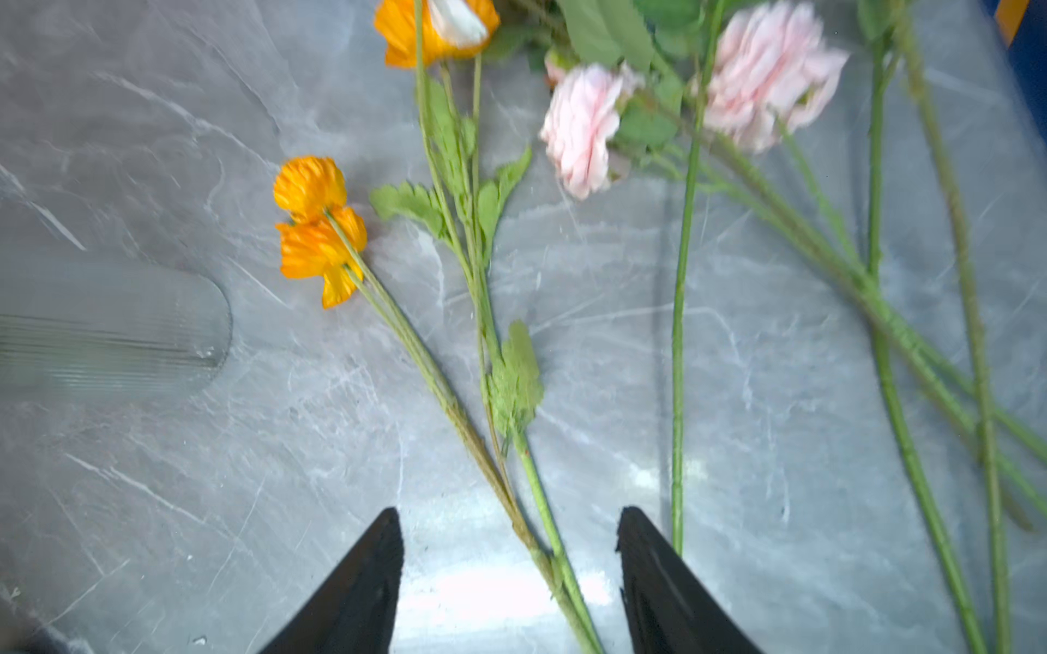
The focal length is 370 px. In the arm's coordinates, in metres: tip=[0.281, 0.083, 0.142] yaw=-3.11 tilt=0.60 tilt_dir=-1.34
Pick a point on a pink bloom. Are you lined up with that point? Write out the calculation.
Pink bloom: at (776, 71)
Where the gripper would land, going straight down: (536, 429)
Offset right in the image ~ 0.136 m
Offset up in the image ~ 0.188 m
Image right, in the arm's axes = (cos(yaw), sin(yaw)) = (cos(-3.11), sin(-3.11)) = (-1.000, -0.032)
Image up, in the arm's axes = (-sin(yaw), cos(yaw)) = (0.032, -1.000)
Move = offset right * image right + offset up * image up = 0.136 * (-1.000, -0.032) + 0.188 * (0.032, -1.000) = (-0.130, -0.192) m
Goal = tip + move = (0.281, 0.083) + (-0.130, -0.192) = (0.151, -0.109) m
Distance to move = sqrt((-0.130)**2 + (-0.192)**2) = 0.232 m
Lined up (within 0.02 m)? 0.232 >= 0.02, so no
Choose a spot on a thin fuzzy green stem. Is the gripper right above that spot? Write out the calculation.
Thin fuzzy green stem: at (881, 348)
Where the gripper would land, going straight down: (536, 429)
Offset right in the image ~ 0.201 m
Offset up in the image ~ 0.047 m
Image right, in the arm's axes = (cos(yaw), sin(yaw)) = (cos(-3.11), sin(-3.11)) = (-1.000, -0.032)
Image up, in the arm's axes = (-sin(yaw), cos(yaw)) = (0.032, -1.000)
Move = offset right * image right + offset up * image up = 0.201 * (-1.000, -0.032) + 0.047 * (0.032, -1.000) = (-0.199, -0.053) m
Goal = tip + move = (0.281, 0.083) + (-0.199, -0.053) = (0.082, 0.030) m
Distance to move = sqrt((-0.199)**2 + (-0.053)**2) = 0.206 m
Lined up (within 0.02 m)? 0.206 >= 0.02, so no
